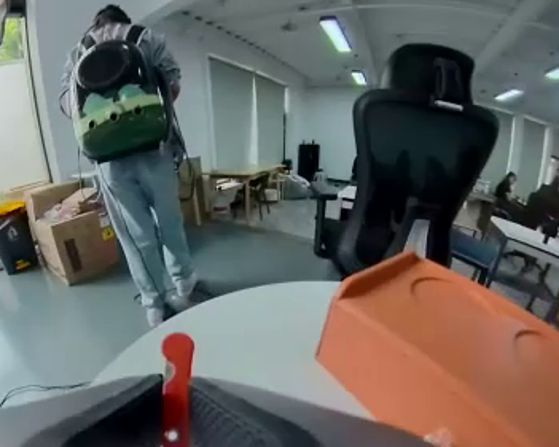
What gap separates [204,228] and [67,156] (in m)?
1.609

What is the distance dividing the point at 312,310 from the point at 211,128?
3417mm

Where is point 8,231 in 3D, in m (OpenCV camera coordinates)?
(-2.017, -0.031, 1.071)

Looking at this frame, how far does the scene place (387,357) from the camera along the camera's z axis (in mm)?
156

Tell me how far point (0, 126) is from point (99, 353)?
7.026 ft

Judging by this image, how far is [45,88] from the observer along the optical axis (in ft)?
4.040

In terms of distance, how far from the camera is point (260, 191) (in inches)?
161.90

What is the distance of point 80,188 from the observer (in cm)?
144.6

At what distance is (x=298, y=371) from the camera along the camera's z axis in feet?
0.640

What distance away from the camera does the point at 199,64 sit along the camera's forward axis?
9.322 feet

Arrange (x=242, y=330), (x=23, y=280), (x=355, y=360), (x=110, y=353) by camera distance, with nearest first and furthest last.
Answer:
(x=355, y=360), (x=242, y=330), (x=110, y=353), (x=23, y=280)

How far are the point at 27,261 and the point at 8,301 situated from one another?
52.5 centimetres

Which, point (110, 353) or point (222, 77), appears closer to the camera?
point (110, 353)

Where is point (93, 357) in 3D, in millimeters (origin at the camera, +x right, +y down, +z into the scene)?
(-799, 607, 745)

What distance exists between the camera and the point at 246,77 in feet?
12.973

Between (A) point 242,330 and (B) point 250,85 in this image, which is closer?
(A) point 242,330

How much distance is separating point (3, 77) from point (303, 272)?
3047mm

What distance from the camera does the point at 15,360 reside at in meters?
0.546

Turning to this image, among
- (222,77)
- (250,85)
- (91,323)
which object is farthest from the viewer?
(250,85)

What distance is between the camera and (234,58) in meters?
3.449

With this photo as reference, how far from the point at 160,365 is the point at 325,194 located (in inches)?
36.72

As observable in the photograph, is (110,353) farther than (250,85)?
No

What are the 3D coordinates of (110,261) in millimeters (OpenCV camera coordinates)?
(-1214, 259, 1442)
